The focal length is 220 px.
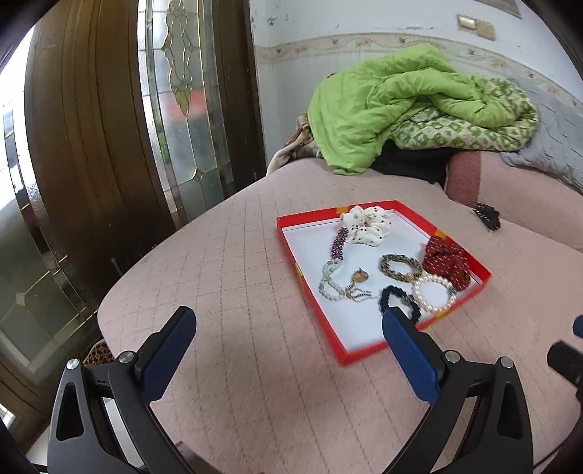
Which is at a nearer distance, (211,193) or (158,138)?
(158,138)

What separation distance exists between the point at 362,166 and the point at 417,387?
62.9cm

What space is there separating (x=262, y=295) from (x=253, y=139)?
953mm

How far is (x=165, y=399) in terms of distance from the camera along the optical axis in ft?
0.531

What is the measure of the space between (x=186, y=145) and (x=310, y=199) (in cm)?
56.8

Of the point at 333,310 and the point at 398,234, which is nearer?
the point at 333,310

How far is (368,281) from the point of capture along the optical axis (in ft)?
0.916

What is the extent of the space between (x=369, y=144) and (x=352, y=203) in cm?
24.1

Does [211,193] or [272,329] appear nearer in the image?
[272,329]

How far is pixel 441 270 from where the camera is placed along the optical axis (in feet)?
0.857

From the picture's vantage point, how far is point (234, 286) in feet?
0.966

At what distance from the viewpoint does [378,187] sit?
545mm

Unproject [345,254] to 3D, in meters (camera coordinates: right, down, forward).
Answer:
(0.083, 0.016, 0.329)

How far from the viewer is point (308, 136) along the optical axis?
71.7 centimetres

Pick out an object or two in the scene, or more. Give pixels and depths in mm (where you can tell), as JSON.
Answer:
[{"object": "red tray", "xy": [321, 314], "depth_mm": 225}, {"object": "red dotted scrunchie", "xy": [448, 261], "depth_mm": 255}, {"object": "pale bead strand", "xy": [328, 282]}, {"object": "gold-brown bracelet", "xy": [399, 268]}, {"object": "pearl bracelet", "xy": [434, 294]}, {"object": "green quilt", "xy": [401, 106], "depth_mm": 539}]

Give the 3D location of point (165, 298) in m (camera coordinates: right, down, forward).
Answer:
(-0.180, 0.079, 0.280)

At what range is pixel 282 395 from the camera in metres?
0.173

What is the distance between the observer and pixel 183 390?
174mm
